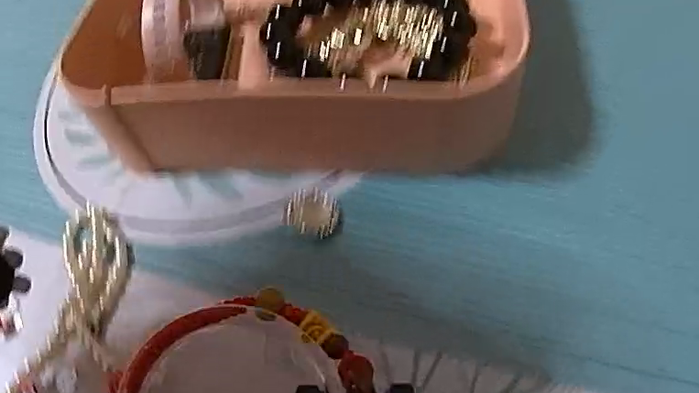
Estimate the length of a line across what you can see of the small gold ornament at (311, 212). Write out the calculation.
Real size: about 2.2 cm
Edges: (287, 200), (341, 227)
Size in the image = sqrt((341 - 287)^2 + (227 - 200)^2) = 60 px
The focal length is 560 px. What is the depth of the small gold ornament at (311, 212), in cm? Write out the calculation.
Distance = focal length * real size / size in the image = 560 * 2.2 / 60 = 20.5 cm
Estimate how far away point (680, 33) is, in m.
0.224
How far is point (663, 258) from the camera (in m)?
0.177
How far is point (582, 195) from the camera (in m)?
0.191
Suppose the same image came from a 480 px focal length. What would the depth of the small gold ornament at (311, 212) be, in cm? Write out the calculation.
Distance = focal length * real size / size in the image = 480 * 2.2 / 60 = 17.6 cm
